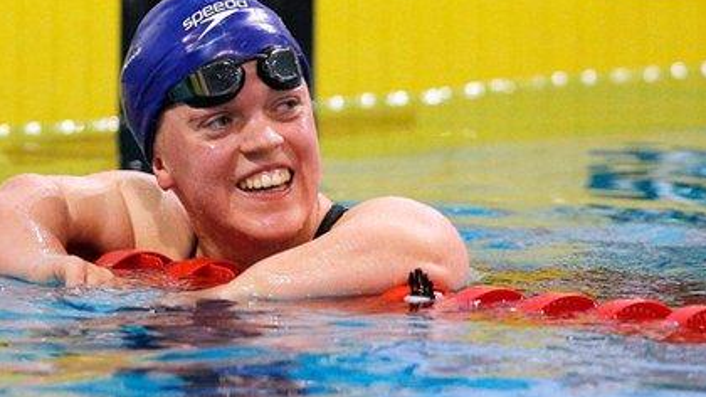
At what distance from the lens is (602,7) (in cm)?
2216

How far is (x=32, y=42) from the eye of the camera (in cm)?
1747

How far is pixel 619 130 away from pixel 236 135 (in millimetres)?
9138

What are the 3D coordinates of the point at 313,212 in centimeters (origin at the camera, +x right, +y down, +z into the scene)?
(-9, 3, 1026)

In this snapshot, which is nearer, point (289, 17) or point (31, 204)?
point (31, 204)

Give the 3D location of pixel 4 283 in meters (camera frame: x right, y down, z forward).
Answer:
(-0.76, 0.18, 10.29)

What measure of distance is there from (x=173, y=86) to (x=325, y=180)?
5.81 meters

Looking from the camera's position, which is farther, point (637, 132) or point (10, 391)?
point (637, 132)

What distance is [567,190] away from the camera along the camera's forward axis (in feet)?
50.1

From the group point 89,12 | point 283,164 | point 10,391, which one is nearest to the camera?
point 10,391

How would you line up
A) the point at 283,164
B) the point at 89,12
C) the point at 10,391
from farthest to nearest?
the point at 89,12, the point at 283,164, the point at 10,391

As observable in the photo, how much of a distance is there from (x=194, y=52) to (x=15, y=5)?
755 cm

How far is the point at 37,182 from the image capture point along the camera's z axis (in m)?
10.7

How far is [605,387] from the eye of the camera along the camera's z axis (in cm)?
796

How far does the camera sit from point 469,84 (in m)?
21.0

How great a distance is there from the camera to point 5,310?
957 centimetres

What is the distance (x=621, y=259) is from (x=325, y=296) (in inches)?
82.7

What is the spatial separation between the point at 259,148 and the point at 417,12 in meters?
10.7

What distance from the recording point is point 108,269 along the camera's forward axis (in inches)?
402

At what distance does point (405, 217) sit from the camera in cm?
1005

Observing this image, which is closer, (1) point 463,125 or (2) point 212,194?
(2) point 212,194

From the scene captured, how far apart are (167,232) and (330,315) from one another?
4.62 ft

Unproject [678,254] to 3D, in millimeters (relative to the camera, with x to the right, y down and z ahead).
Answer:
(834, 144, 12101)
